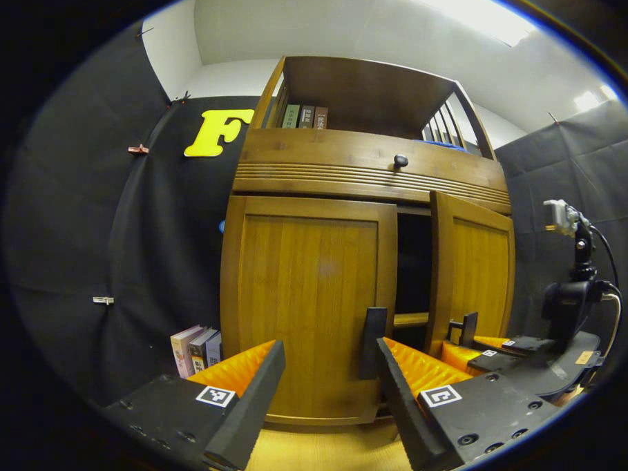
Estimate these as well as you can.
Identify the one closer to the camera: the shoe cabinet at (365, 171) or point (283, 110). the shoe cabinet at (365, 171)
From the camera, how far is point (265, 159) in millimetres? 362 mm
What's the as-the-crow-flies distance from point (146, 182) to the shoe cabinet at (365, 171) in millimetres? 904 mm
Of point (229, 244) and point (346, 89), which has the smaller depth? point (229, 244)
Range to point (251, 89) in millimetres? 933 mm
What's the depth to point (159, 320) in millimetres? 651 mm
